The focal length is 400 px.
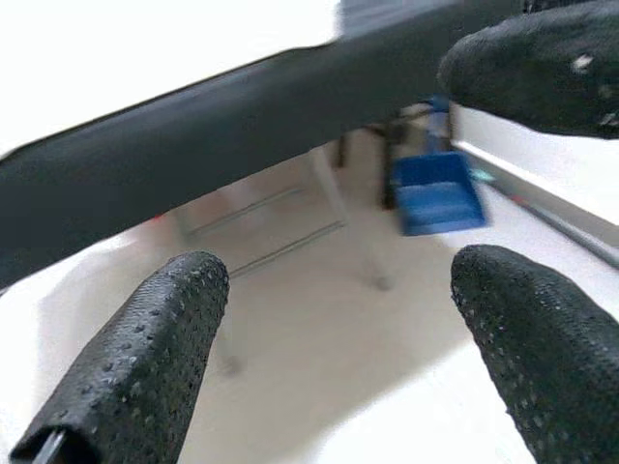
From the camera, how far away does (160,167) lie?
0.379m

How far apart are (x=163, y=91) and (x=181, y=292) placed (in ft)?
1.072

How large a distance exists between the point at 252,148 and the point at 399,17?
21.0 centimetres

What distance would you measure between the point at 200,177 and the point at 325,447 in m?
0.649

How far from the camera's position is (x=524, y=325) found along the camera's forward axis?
73 millimetres

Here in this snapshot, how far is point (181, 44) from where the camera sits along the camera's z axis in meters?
0.344

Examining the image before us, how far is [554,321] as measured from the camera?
67 mm

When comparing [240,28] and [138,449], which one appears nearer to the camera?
[138,449]

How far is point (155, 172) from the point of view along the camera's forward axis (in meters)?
0.379

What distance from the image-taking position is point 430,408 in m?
0.816

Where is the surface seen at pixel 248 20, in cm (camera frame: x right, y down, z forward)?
(-5.7, -19.2, 35.8)

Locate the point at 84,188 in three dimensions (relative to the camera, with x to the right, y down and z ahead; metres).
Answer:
(-0.207, -0.038, 0.360)

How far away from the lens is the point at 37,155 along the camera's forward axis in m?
0.332

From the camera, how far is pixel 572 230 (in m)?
1.086

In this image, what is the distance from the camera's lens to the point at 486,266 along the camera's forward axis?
0.088 m

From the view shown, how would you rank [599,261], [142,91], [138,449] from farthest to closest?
[599,261] > [142,91] > [138,449]

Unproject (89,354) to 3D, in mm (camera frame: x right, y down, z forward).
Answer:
(-35, 20, 62)

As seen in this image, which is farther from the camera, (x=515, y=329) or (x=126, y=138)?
(x=126, y=138)

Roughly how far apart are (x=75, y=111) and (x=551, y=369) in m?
0.377

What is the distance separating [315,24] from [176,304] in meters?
0.372

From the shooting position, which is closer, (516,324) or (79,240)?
(516,324)

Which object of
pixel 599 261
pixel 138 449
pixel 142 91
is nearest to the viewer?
pixel 138 449
